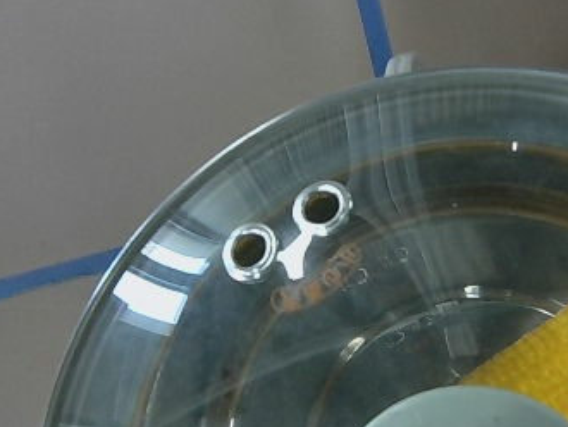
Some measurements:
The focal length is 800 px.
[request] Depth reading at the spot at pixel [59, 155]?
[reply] ~395 mm
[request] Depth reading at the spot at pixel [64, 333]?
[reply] ~380 mm
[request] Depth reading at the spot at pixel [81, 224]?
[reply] ~386 mm
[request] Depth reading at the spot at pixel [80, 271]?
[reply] ~383 mm
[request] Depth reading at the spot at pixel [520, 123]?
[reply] ~222 mm
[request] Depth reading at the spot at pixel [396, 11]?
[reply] ~363 mm
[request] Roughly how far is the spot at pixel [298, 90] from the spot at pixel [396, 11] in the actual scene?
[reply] ~58 mm
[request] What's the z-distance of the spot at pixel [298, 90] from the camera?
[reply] ~369 mm
